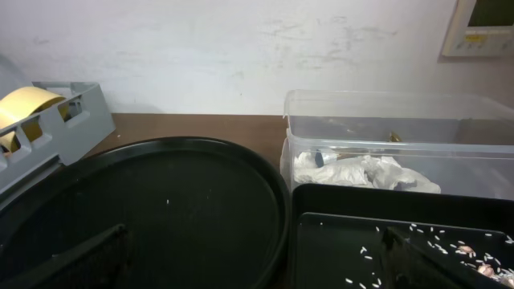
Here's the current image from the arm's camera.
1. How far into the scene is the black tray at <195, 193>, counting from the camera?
Somewhere near 371 millimeters.
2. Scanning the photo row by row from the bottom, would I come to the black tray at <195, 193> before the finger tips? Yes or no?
No.
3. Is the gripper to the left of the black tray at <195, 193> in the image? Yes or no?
No
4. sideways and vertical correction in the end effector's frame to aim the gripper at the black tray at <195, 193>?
It's 86 millimeters to the left and 147 millimeters down.
